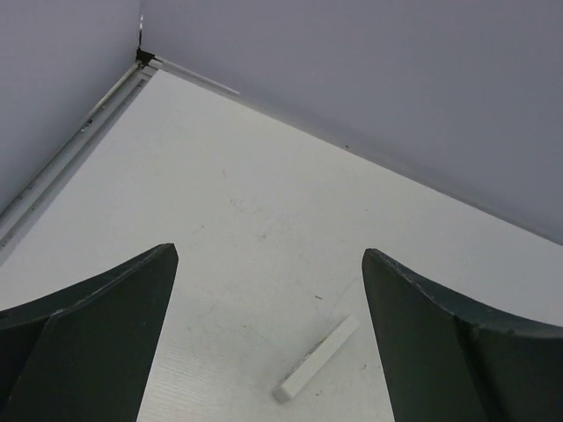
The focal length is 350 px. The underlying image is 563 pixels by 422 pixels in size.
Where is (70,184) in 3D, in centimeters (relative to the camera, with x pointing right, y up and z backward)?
(-28.8, 4.2, -47.2)

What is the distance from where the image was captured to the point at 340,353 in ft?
1.561

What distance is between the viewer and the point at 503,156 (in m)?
0.707

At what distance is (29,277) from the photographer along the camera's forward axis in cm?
39.4

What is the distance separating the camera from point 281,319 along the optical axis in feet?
1.552

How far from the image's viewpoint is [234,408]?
39.5cm

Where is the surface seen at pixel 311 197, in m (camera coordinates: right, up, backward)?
(0.057, 0.031, -0.618)

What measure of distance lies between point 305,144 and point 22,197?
47.2 centimetres

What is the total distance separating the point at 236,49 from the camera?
0.642 metres

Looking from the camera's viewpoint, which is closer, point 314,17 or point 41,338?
point 41,338

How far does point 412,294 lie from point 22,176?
53.2cm

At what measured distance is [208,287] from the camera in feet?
1.513

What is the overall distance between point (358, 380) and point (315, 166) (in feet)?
1.233

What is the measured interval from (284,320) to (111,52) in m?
0.526

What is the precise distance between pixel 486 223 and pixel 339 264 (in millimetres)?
419

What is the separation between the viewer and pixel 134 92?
617 mm

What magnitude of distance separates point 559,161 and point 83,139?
88.6 centimetres

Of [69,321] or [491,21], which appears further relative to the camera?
[491,21]

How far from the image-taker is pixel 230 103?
2.226ft

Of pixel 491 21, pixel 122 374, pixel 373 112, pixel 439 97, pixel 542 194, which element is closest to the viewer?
pixel 122 374

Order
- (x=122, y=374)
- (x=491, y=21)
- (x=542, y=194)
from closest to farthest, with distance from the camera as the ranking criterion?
(x=122, y=374)
(x=491, y=21)
(x=542, y=194)

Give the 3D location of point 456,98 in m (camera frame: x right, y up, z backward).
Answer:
(0.325, 0.216, -0.632)

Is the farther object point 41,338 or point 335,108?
point 335,108
